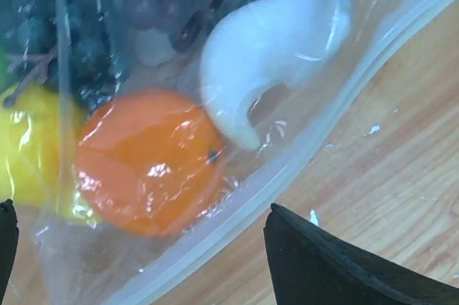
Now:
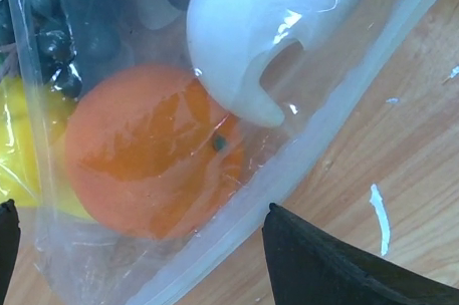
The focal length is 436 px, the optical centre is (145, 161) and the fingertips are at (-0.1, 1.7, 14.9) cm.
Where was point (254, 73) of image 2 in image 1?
[247, 103]
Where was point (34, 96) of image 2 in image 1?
[65, 99]
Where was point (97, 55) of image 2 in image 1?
[112, 76]
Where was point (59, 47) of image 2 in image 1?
[92, 63]
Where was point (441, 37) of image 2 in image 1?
[365, 103]
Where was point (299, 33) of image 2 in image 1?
[287, 76]
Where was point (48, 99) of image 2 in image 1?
[72, 104]
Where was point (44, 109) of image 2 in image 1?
[70, 112]
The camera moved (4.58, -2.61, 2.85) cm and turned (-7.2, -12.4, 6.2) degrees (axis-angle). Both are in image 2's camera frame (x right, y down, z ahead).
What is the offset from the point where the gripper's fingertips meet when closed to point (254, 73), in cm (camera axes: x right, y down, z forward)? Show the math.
Match in image 1: (247, 103)
Lens distortion: small
Corrected for the turn = (247, 103) rotated by (7.2, 12.4, -6.2) degrees = (347, 21)
Parallax in x = 347 - 254 = 93 px
Pixels from centre = 347 - 145 = 202 px
Depth = (focal length · move right - pixels from centre · move ahead) / parallax = (436 · 4.58 - 202 · 2.85) / 93 = (1996.88 - 575.7) / 93 = 1421.18 / 93 = 15.3 cm
Right of the camera = (x - centre x) · depth / focal length = (254 - 145) · 15.3 / 436 = 3.8 cm
Down from the camera = (y - centre y) · depth / focal length = (73 - 161) · 15.3 / 436 = -3.1 cm
Offset = (right, down, depth) - fingertips = (3.8, -3.1, 15.3) - (-0.1, 1.7, 14.9) = (3.9, -4.8, 0.4) cm
Between the fingers? no
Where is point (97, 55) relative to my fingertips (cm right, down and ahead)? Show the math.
Match in image 1: (112, 76)
Lens distortion: small
Corrected for the turn = (112, 76) rotated by (7.2, 12.4, -6.2) degrees = (195, 16)
Parallax in x = 195 - 97 = 98 px
Pixels from centre = 195 - 145 = 50 px
Depth = (focal length · move right - pixels from centre · move ahead) / parallax = (436 · 4.58 - 50 · 2.85) / 98 = (1996.88 - 142.5) / 98 = 1854.38 / 98 = 18.9 cm
Right of the camera = (x - centre x) · depth / focal length = (97 - 145) · 18.9 / 436 = -2.1 cm
Down from the camera = (y - centre y) · depth / focal length = (55 - 161) · 18.9 / 436 = -4.6 cm
Offset = (right, down, depth) - fingertips = (-2.1, -4.6, 18.9) - (-0.1, 1.7, 14.9) = (-2.0, -6.3, 4.0) cm
Between the fingers? no
